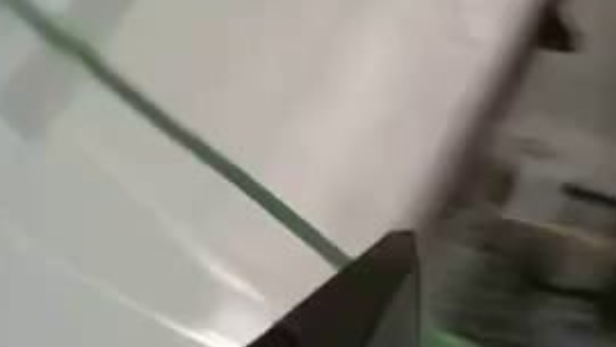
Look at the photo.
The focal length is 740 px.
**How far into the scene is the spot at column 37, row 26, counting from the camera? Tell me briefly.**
31.3 cm, roughly.

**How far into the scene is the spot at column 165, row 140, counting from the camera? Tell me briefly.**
39.0 cm, roughly.

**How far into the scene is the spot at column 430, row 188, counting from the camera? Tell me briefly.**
68.8 cm, roughly.

